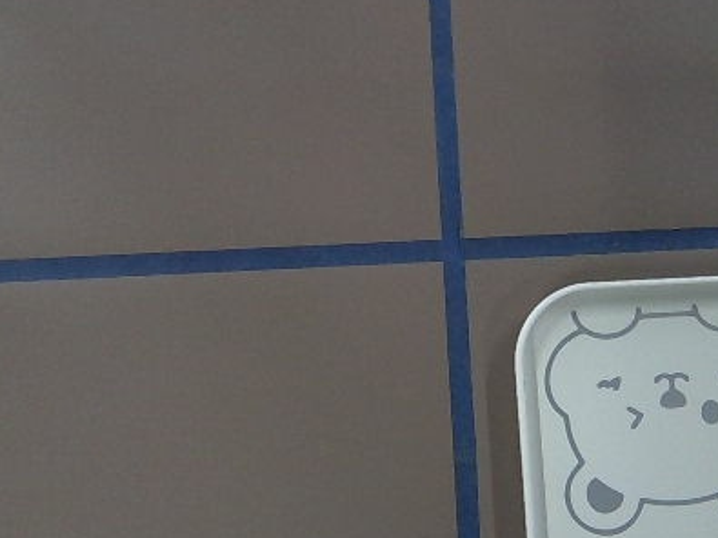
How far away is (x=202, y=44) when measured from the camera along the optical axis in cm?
38.8

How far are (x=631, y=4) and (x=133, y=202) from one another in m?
0.244

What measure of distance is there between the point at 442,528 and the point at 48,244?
213mm

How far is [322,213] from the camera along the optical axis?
380 mm

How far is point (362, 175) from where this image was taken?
38.2 centimetres

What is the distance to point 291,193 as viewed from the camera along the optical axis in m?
0.381

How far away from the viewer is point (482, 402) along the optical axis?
370 millimetres

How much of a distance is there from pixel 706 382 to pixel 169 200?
252 mm

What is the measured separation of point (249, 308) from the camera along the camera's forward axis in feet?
1.230

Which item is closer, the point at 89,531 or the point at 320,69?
the point at 89,531

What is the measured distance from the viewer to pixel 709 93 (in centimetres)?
38.7

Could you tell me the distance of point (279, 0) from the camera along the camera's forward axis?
391 mm

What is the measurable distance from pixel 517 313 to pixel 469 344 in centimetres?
2.5

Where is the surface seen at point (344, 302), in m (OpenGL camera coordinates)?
(-0.006, -0.015, -0.375)

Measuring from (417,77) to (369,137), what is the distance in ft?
0.116

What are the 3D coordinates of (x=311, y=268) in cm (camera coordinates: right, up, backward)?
(-2.1, 0.0, -37.7)

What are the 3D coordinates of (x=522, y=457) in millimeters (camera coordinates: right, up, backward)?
(72, -83, -366)

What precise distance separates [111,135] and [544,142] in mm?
194

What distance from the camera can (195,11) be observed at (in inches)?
15.36
